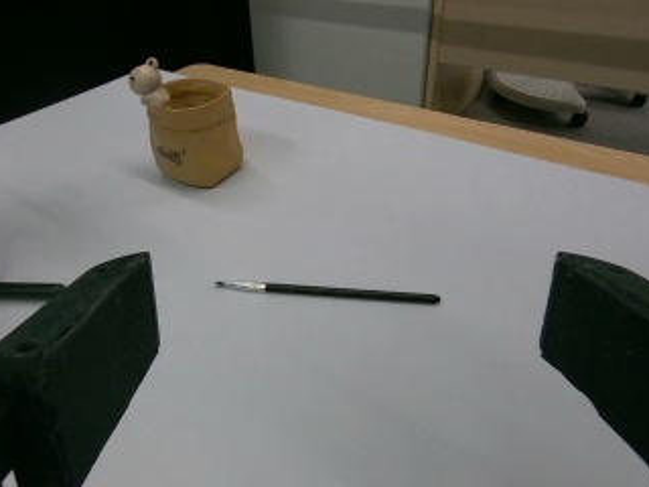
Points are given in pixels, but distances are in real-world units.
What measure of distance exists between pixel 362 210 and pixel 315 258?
7.0 centimetres

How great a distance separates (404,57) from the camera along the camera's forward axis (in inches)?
58.36

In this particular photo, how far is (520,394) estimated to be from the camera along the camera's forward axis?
233 mm

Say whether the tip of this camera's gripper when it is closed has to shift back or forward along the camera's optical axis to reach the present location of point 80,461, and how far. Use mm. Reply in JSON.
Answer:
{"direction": "back", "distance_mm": 48}

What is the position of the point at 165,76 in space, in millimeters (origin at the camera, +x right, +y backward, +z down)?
(-237, -646, -249)

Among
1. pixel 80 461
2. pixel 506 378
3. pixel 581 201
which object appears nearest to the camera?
pixel 80 461

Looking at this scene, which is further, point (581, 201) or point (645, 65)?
point (645, 65)

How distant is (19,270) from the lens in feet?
1.059

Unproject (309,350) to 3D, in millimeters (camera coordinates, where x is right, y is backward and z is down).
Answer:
(-9, -260, 63)

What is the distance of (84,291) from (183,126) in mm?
315

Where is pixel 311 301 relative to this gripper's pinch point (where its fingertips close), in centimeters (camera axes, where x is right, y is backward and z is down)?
(-1.4, -17.7, 3.1)

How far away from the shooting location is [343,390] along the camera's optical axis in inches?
9.40

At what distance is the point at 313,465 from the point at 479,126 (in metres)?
0.428

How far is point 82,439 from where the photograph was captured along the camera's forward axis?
6.5 centimetres

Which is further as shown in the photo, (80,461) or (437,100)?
(437,100)

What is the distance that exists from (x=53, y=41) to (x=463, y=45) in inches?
46.12

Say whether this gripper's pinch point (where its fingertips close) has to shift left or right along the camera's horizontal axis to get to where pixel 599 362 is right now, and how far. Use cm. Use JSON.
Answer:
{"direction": "right", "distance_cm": 4.6}

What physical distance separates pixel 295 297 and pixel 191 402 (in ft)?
0.303

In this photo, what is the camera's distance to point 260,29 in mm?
1627

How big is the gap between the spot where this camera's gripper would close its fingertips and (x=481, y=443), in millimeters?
153

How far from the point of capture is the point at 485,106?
1.914m

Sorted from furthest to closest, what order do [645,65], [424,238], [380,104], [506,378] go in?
[645,65] > [380,104] > [424,238] > [506,378]

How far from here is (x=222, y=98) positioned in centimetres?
36.5

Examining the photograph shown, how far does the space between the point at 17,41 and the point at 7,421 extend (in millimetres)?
1202

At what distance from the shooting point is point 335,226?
349mm

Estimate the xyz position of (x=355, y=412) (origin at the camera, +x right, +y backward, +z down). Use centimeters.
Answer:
(1.6, -22.8, 8.8)

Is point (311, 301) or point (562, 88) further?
point (562, 88)
